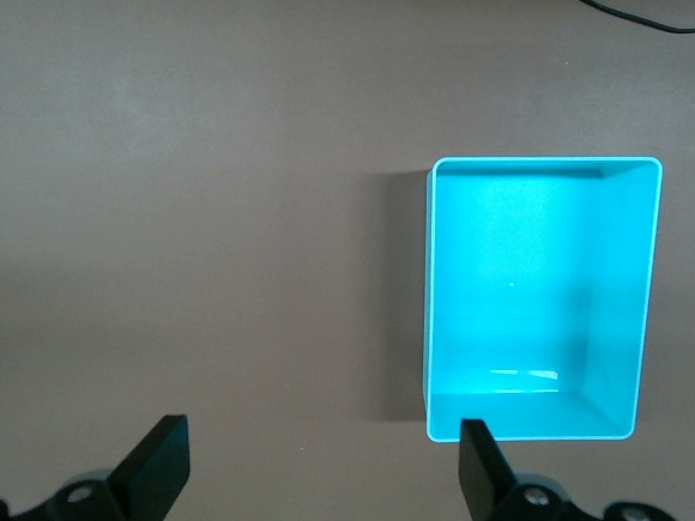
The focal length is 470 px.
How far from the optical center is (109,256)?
0.602 m

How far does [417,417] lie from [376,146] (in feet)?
1.207

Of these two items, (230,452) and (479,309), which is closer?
(479,309)

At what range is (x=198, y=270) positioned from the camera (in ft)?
1.979

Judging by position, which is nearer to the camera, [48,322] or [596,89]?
[596,89]

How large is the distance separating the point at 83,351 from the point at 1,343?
10.8cm

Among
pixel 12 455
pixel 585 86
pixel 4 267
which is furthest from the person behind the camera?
pixel 12 455

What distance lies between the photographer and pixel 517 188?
0.581 m

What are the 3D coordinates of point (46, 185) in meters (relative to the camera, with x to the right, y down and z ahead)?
(-0.378, -0.095, 0.587)

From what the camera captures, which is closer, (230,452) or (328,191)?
(328,191)

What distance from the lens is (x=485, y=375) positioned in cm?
62.7

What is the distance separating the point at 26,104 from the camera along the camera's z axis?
569 mm

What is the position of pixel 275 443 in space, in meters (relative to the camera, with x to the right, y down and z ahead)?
(-0.101, 0.255, 0.646)

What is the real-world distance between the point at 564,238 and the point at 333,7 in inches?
15.96

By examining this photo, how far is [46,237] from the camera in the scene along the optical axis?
59.8cm

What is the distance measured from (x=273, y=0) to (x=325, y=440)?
0.568 m

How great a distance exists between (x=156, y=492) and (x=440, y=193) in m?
0.509

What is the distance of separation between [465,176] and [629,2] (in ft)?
0.913

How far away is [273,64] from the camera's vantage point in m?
0.557

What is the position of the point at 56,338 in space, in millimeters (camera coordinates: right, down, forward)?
(-387, 104, 623)

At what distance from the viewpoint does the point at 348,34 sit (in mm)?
550

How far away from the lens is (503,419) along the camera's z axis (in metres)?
0.568

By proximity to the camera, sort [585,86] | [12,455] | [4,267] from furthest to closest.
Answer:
[12,455]
[4,267]
[585,86]
